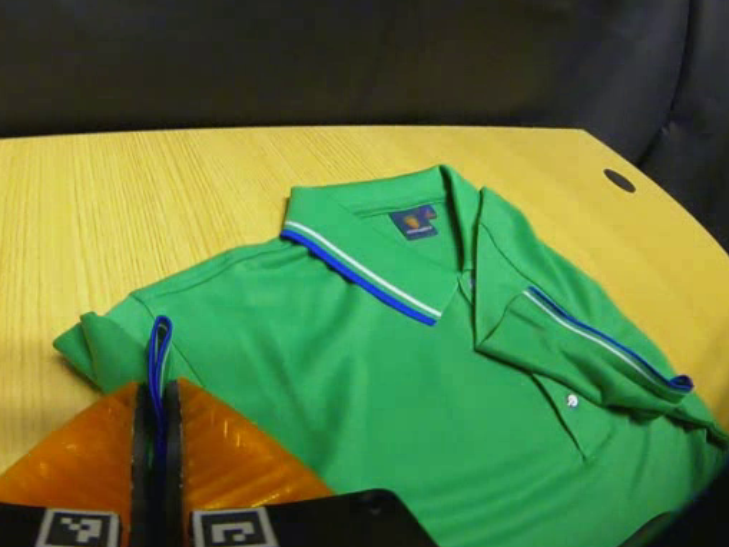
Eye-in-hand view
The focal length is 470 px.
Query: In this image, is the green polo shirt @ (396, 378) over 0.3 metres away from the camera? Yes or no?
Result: no
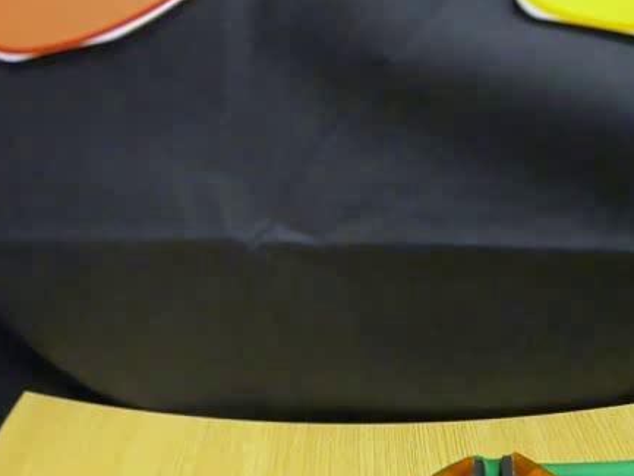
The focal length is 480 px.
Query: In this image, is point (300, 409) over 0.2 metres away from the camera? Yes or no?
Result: yes
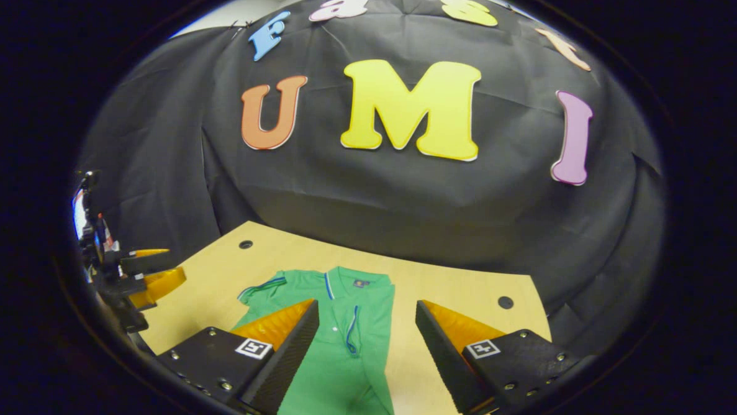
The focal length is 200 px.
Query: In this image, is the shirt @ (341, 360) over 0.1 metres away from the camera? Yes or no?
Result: yes
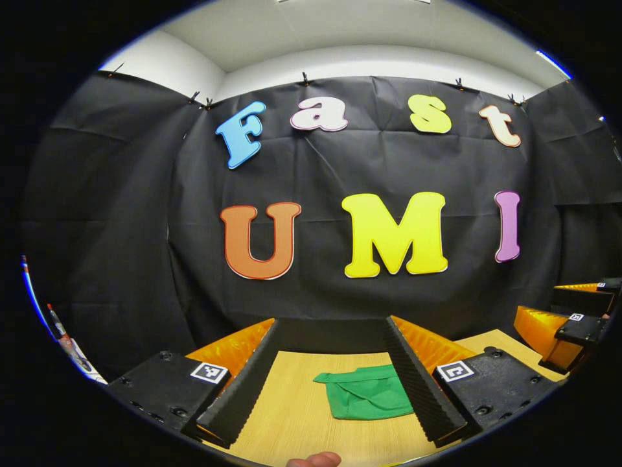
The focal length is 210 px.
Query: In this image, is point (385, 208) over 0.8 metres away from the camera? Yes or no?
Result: no
